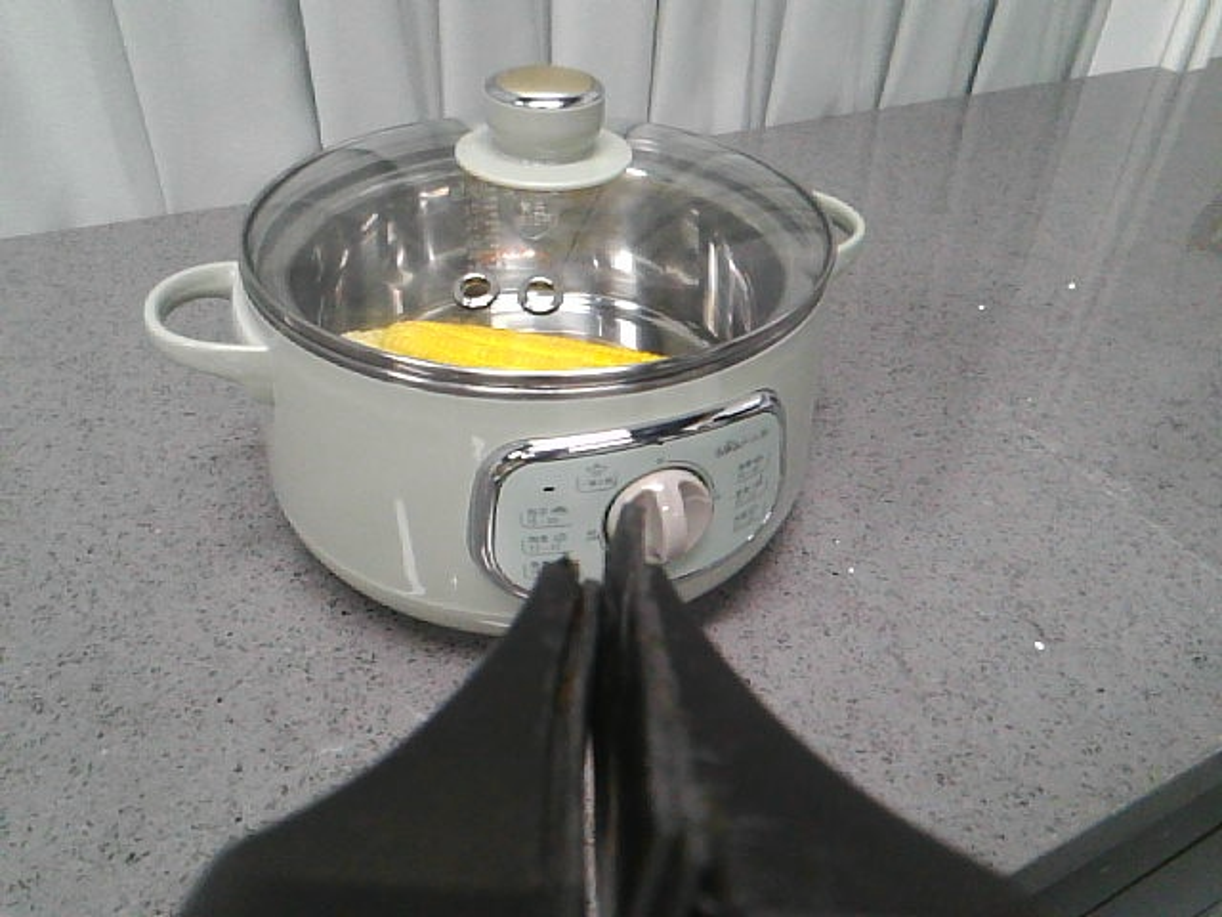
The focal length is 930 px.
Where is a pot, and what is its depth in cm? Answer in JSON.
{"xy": [434, 478], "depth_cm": 31.2}
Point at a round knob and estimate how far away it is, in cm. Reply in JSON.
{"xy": [676, 501], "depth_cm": 31.2}
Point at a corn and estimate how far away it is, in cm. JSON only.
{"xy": [461, 344], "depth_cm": 39.0}
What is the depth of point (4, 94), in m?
0.602
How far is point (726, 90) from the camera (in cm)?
86.0
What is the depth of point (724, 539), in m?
0.344
